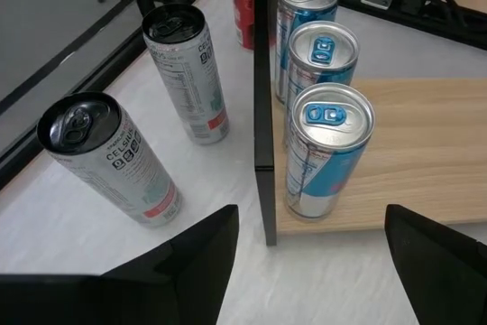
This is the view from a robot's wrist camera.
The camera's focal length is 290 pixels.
> What is the lateral distance, with direction, from the gripper tips to the red can located at (x=245, y=23)? Use millimeters.
Left 65 mm
> What is the lateral distance, with direction, from the gripper tips to the blue-and-silver can located at (x=333, y=114)? Use millimeters.
Right 21 mm
> gripper cam: up or down to line up with the blue-and-silver can located at (x=333, y=114)?
Up
> How far forward must the end effector still travel before its fingertips draw level with the blue-and-silver can located at (x=333, y=114)? Use millimeters.
85 mm
